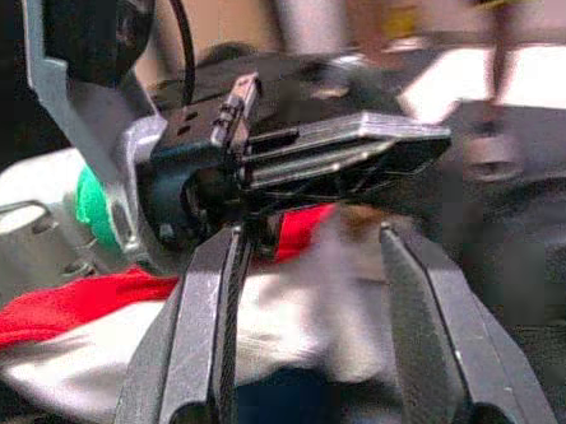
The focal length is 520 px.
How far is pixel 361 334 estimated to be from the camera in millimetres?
453

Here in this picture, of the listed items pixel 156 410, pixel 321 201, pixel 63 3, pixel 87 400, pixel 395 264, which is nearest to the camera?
pixel 156 410

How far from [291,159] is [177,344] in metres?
0.12

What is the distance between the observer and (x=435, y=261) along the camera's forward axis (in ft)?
0.29

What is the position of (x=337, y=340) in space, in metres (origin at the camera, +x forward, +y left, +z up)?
(0.435, -0.045, -0.106)

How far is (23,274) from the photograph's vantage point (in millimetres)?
208

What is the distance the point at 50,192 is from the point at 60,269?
0.03 metres

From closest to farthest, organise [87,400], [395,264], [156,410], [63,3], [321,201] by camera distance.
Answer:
1. [156,410]
2. [395,264]
3. [63,3]
4. [321,201]
5. [87,400]

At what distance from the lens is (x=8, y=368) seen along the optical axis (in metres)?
0.34

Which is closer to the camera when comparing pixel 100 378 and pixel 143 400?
pixel 143 400

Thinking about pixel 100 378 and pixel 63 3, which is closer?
pixel 63 3

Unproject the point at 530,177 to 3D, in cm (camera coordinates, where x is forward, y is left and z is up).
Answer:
(54.2, -25.8, 3.6)

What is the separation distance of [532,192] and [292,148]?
1.451 ft

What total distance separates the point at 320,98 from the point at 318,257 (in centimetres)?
18.6

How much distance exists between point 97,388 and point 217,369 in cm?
29.5

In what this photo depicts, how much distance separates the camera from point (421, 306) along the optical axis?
0.09 metres

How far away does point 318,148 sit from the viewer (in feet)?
0.59

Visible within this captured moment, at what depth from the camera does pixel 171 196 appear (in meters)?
0.18

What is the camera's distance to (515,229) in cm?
56.8

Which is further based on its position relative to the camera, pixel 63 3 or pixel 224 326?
pixel 63 3

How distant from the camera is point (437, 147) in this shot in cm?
17.7

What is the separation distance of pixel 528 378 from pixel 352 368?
1.328ft

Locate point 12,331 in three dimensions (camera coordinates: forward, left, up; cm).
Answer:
(34.3, 18.3, -8.1)
